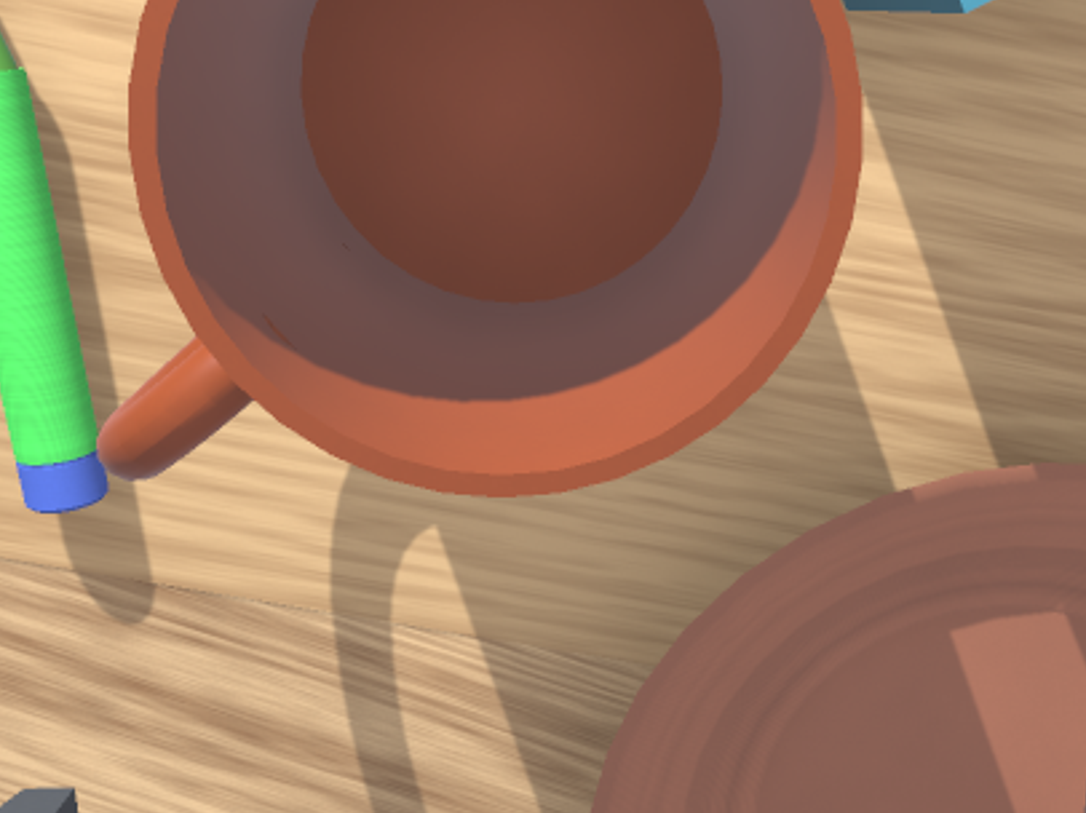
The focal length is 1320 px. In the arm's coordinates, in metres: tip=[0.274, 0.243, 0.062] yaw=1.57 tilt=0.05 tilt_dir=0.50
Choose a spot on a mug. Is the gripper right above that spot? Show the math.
Mug: at (485, 129)
Going straight down, the gripper lands at: (555, 346)
Gap right in the picture ≈ -0.011 m
Gap up in the picture ≈ 0.042 m
Picture right, in the arm's axes = (cos(yaw), sin(yaw)) = (cos(1.57), sin(1.57)) = (0.001, 1.000)
Picture up, in the arm's axes = (-sin(yaw), cos(yaw)) = (-1.000, 0.001)
Move = gap right · picture right + gap up · picture up = -0.011 · (0.001, 1.000) + 0.042 · (-1.000, 0.001) = (-0.042, -0.011) m
Target = tip + move = (0.274, 0.243) + (-0.042, -0.011) = (0.232, 0.232) m
Length of the move = √((-0.042)² + (-0.011)²) = 0.043 m
Lined up (within 0.02 m)? 0.043 ≥ 0.02, so no
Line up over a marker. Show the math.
Marker: at (14, 250)
Going straight down, the gripper lands at: (555, 346)
Gap right in the picture ≈ -0.095 m
Gap up in the picture ≈ 0.024 m
Picture right, in the arm's axes = (cos(yaw), sin(yaw)) = (cos(1.57), sin(1.57)) = (0.001, 1.000)
Picture up, in the arm's axes = (-sin(yaw), cos(yaw)) = (-1.000, 0.001)
Move = gap right · picture right + gap up · picture up = -0.095 · (0.001, 1.000) + 0.024 · (-1.000, 0.001) = (-0.024, -0.095) m
Target = tip + move = (0.274, 0.243) + (-0.024, -0.095) = (0.250, 0.148) m
Length of the move = √((-0.024)² + (-0.095)²) = 0.098 m
Lined up already (within 0.02 m)? 0.098 ≥ 0.02, so no
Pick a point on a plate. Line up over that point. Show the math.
Plate: at (926, 808)
Going straight down, the gripper lands at: (555, 346)
Gap right in the picture ≈ 0.080 m
Gap up in the picture ≈ -0.107 m
Picture right, in the arm's axes = (cos(yaw), sin(yaw)) = (cos(1.57), sin(1.57)) = (0.001, 1.000)
Picture up, in the arm's axes = (-sin(yaw), cos(yaw)) = (-1.000, 0.001)
Move = gap right · picture right + gap up · picture up = 0.080 · (0.001, 1.000) + (-0.107) · (-1.000, 0.001) = (0.107, 0.080) m
Target = tip + move = (0.274, 0.243) + (0.107, 0.080) = (0.381, 0.323) m
Length of the move = √(0.107² + 0.080²) = 0.134 m
Lined up already (within 0.02 m)? 0.134 ≥ 0.02, so no
